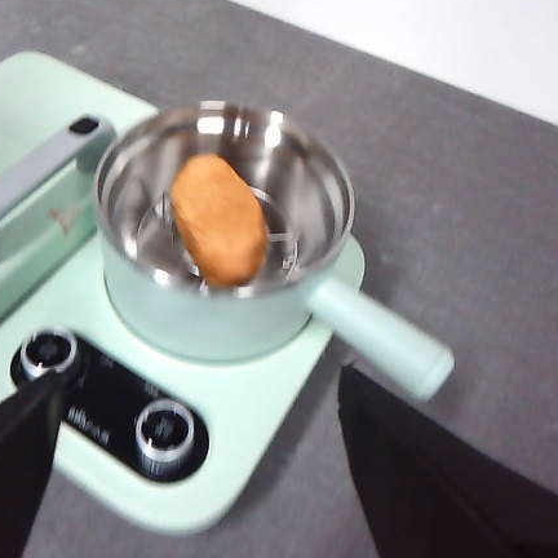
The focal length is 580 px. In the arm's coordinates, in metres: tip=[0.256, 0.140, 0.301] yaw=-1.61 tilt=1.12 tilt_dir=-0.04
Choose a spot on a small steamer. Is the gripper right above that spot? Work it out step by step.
Small steamer: pixel (202, 320)
Where the gripper would land: below the picture
Offset right in the picture ≈ 0.003 m
Offset up in the picture ≈ 0.129 m
Picture right, in the arm's axes = (cos(yaw), sin(yaw)) = (cos(-1.61), sin(-1.61)) = (-0.039, -0.999)
Picture up, in the arm's axes = (-sin(yaw), cos(yaw)) = (0.999, -0.039)
Move = offset right × picture right + offset up × picture up = 0.003 × (-0.039, -0.999) + 0.129 × (0.999, -0.039) = (0.129, -0.008) m
New position = tip + move = (0.256, 0.140) + (0.129, -0.008) = (0.385, 0.132) m
Length of the move = √(0.129² + (-0.008)²) = 0.129 m
Lined up (within 0.02 m)? 0.129 ≥ 0.02, so no
